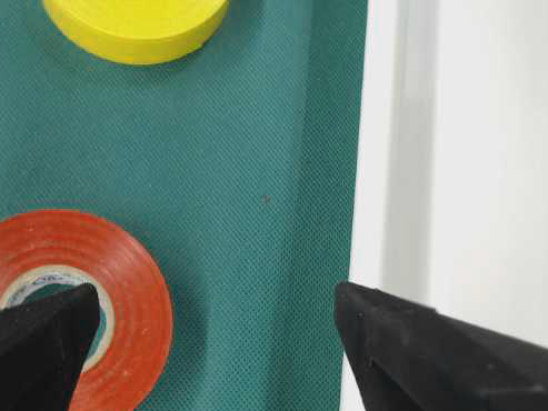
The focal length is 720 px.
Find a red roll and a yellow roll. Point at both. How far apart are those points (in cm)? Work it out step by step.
Red roll: at (33, 250), depth ≈ 23.0 cm
Yellow roll: at (135, 32), depth ≈ 25.0 cm
Difference across the image ≈ 8.2 cm
Depth difference = 25.0 − 23.0 = 2.0 cm
Total distance = √(difference across the image² + depth difference²) = √(8.2² + 2.0²) = 8.4 cm
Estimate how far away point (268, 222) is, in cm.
26.2
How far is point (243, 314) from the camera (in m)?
0.254
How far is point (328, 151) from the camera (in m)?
0.271
